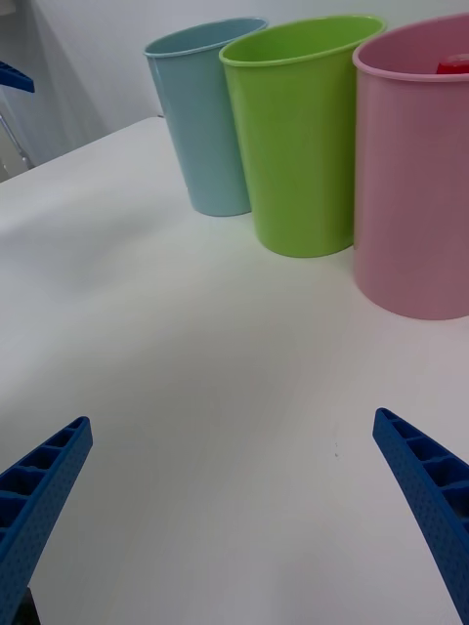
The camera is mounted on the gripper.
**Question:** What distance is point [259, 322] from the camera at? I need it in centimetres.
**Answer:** 42.0 centimetres

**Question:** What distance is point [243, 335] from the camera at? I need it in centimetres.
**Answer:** 41.0 centimetres

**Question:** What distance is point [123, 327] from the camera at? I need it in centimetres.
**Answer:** 44.9 centimetres

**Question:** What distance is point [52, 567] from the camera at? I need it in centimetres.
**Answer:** 28.1 centimetres

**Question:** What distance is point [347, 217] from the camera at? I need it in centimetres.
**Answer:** 45.4 centimetres

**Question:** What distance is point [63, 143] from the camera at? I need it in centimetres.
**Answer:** 153.0 centimetres

